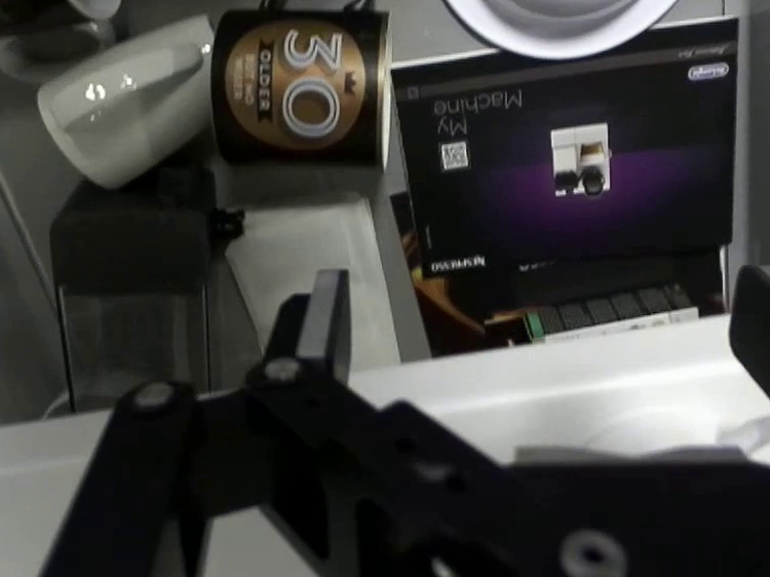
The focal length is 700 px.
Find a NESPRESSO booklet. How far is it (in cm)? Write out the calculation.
Pixel: (569, 155)
Endpoints: (407, 175), (734, 131)
Size in the image = √((734 - 407)² + (175 - 131)²) = 330 px
Actual size ≈ 20.8 cm
Distance = focal length × actual size / size in the image = 700 × 20.8 / 330 = 44.1 cm
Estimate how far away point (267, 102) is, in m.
0.359
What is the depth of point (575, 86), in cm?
43.7
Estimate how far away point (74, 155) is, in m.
0.387
